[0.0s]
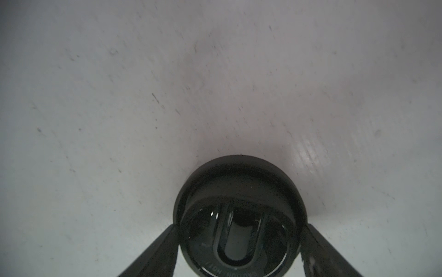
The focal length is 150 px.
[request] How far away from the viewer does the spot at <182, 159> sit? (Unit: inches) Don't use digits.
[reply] four inches
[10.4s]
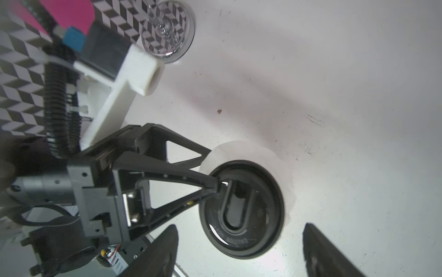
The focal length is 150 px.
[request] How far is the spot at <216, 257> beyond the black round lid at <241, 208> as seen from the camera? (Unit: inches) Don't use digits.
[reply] seven inches
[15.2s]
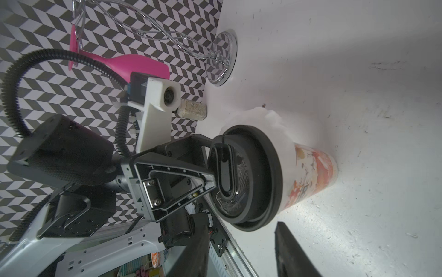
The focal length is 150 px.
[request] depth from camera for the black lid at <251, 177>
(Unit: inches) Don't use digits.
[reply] four inches
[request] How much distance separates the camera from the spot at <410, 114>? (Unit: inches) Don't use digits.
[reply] seven inches
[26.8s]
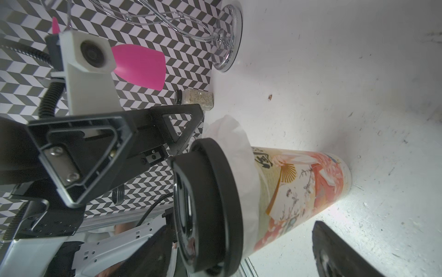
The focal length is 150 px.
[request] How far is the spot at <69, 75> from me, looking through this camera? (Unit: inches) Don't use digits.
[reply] six inches
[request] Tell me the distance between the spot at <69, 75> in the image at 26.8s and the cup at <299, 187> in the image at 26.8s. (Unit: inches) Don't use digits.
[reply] nine inches
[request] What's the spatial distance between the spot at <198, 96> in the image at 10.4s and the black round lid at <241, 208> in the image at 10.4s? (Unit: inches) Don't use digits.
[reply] eleven inches
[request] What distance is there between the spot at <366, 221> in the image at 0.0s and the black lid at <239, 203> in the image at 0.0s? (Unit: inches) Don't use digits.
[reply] four inches
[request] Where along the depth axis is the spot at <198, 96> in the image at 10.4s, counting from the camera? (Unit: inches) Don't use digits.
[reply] fifteen inches
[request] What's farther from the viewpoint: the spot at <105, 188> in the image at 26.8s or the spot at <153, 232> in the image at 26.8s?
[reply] the spot at <153, 232> in the image at 26.8s
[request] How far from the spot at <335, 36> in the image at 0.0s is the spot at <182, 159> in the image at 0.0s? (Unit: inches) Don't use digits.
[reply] four inches
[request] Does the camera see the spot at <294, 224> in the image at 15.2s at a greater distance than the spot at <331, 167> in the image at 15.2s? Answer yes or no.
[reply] yes
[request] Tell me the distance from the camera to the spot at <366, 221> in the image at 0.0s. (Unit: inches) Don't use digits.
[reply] four inches
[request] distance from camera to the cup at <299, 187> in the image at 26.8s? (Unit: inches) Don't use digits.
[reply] five inches
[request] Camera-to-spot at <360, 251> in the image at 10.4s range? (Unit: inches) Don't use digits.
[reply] ten inches
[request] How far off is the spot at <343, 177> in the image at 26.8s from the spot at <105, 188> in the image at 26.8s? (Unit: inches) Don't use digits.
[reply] nine inches
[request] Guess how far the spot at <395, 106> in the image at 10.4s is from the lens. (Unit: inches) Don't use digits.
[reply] eleven inches
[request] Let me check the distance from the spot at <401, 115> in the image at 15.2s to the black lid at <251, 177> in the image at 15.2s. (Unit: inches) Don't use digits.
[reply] eight inches
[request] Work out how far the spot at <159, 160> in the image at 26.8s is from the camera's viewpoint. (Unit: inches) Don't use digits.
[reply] eight inches
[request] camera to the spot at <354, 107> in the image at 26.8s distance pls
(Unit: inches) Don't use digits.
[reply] seven inches
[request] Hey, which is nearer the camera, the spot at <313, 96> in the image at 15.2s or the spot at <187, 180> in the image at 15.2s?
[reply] the spot at <187, 180> in the image at 15.2s
